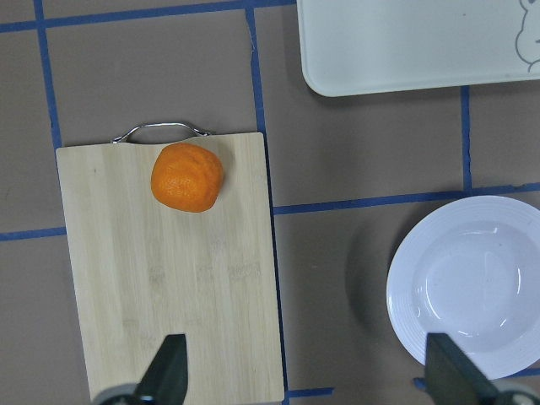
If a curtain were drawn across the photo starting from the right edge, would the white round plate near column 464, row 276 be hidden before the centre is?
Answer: Yes
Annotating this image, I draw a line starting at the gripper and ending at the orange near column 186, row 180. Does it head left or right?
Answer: Left
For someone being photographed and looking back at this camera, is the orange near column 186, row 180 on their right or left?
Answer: Right
